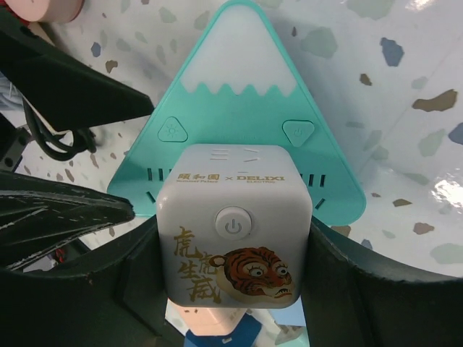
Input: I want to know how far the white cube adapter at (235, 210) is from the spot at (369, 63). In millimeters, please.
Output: About 118 mm.
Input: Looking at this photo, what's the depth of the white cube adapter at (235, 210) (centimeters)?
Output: Around 9.9 cm.
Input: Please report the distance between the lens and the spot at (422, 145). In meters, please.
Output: Depth: 0.157 m.
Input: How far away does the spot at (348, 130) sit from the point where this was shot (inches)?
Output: Close to 6.9 in.
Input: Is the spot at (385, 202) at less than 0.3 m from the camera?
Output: Yep
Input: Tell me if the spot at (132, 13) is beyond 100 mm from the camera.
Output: Yep
